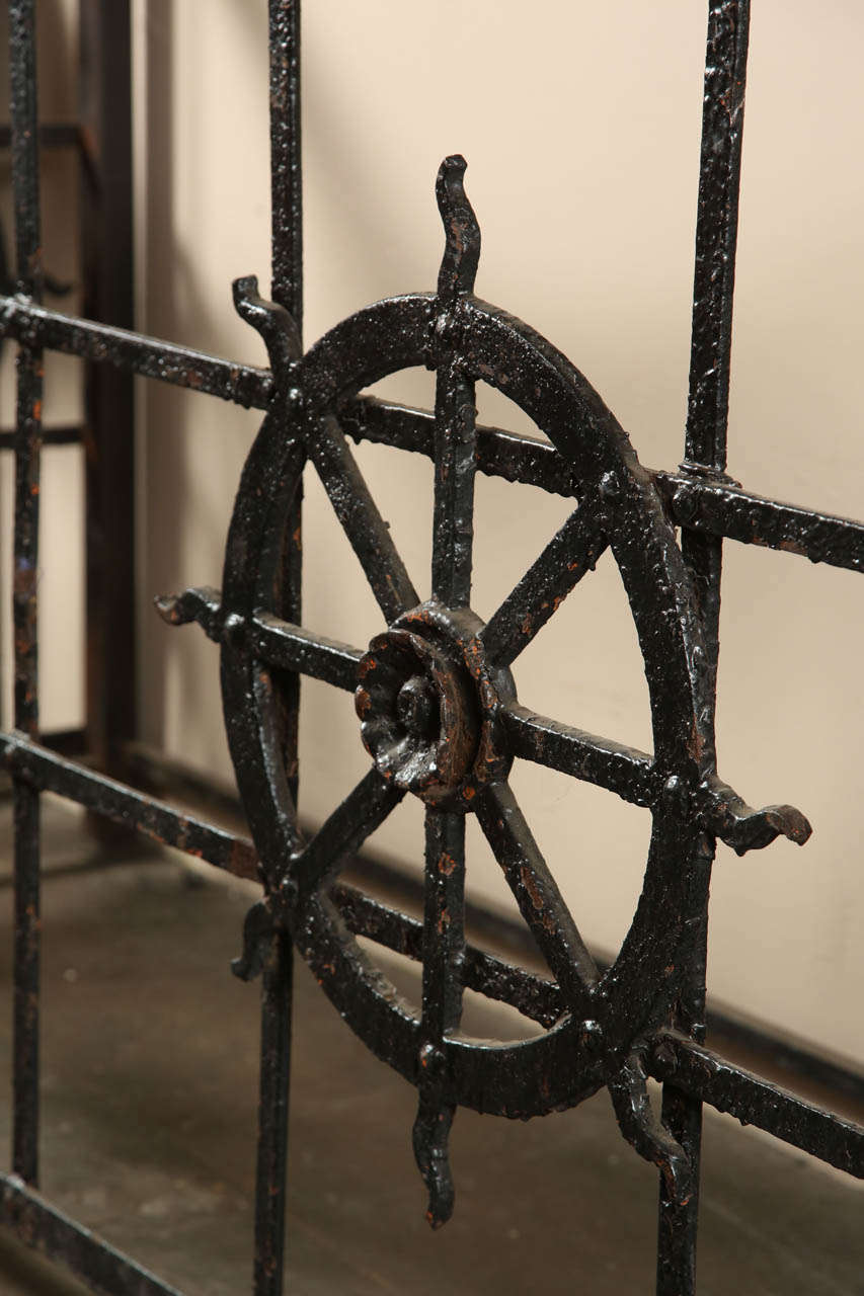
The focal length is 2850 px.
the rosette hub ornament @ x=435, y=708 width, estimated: 8.0 centimeters
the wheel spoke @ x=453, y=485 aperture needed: 1.4 centimeters
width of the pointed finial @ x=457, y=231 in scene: 1.4 centimeters
